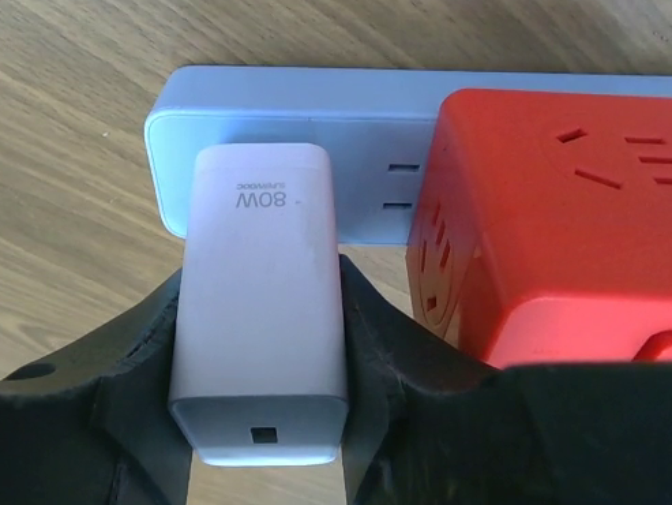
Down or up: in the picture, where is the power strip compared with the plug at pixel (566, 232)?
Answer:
up
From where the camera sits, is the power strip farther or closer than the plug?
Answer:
farther
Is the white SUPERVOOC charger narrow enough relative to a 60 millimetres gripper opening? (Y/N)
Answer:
Y
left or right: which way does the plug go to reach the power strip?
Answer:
left
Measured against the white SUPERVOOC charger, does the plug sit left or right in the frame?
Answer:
right
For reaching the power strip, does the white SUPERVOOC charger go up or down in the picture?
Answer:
up
